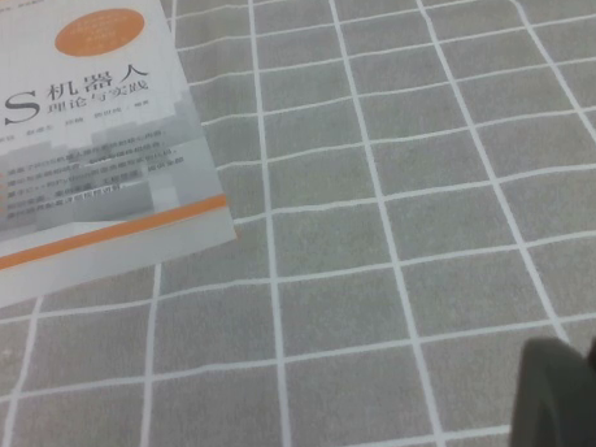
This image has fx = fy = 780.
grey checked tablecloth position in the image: (x=418, y=116)
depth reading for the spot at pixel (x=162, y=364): 0.27 m.
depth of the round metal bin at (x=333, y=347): Not visible.
